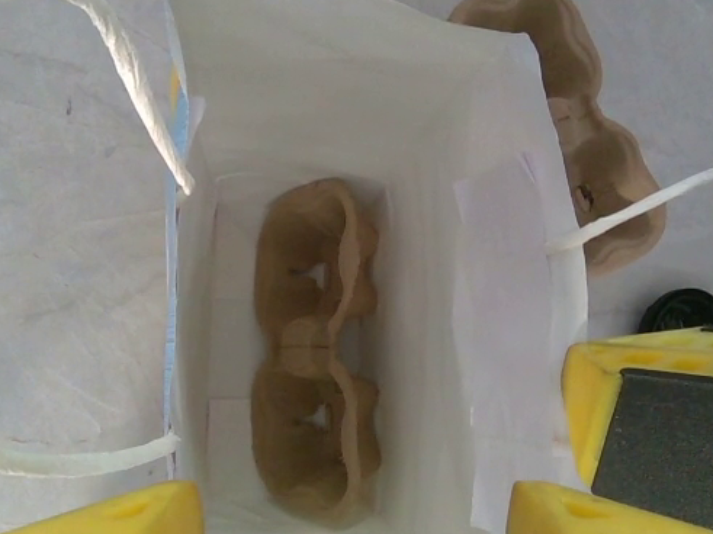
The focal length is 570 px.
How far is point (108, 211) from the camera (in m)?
0.401
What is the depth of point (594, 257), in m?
0.391
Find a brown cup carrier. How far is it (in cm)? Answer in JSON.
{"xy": [317, 462], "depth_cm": 38.4}
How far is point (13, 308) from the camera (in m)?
0.381
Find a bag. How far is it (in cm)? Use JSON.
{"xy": [317, 80], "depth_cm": 23.7}
